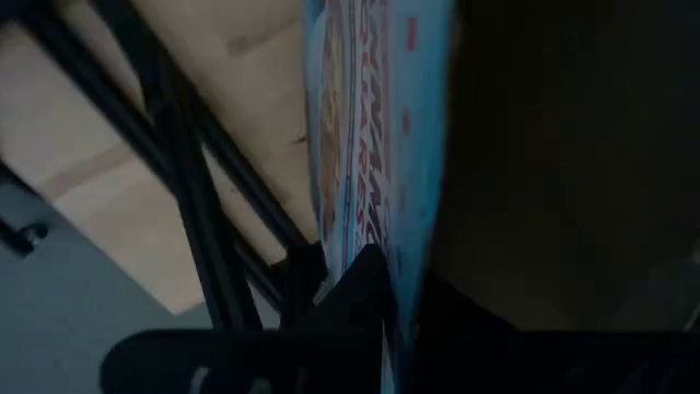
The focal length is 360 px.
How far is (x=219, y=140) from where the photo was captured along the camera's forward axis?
13.28 inches

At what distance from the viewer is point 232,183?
0.359 metres

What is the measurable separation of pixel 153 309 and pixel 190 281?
0.067 m

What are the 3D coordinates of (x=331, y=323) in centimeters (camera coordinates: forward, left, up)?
(6.0, 0.3, -2.1)

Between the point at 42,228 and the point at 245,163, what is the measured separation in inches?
8.95

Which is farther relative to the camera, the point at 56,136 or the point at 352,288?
the point at 56,136

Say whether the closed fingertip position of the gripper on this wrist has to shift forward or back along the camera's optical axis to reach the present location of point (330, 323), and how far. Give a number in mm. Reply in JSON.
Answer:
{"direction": "back", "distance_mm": 49}

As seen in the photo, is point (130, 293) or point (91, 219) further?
point (130, 293)

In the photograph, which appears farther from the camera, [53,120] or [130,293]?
[130,293]

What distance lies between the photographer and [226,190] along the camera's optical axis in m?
0.362

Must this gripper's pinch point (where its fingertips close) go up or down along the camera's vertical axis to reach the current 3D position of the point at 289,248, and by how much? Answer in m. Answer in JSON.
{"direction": "down", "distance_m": 0.036}

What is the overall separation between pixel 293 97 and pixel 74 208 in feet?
0.826

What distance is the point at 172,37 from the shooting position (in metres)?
0.295

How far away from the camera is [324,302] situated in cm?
6.8

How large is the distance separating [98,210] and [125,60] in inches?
6.35

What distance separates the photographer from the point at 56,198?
0.350 m

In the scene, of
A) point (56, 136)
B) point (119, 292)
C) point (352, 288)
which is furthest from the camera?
point (119, 292)

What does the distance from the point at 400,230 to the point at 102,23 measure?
32.7cm

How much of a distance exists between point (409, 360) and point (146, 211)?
37.3 centimetres

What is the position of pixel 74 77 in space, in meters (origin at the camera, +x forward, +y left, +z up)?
(0.297, 0.235, 0.105)

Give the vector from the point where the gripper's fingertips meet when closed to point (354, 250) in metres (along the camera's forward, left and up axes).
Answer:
(0.012, 0.009, 0.002)

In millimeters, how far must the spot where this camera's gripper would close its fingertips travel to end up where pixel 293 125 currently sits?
260

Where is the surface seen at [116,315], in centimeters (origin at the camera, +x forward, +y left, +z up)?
(43.4, 29.2, -14.3)

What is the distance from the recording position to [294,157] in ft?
1.176

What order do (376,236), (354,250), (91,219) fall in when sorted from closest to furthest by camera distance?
(376,236) → (354,250) → (91,219)

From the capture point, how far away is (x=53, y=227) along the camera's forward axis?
367 mm

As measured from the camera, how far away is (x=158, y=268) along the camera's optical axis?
15.82 inches
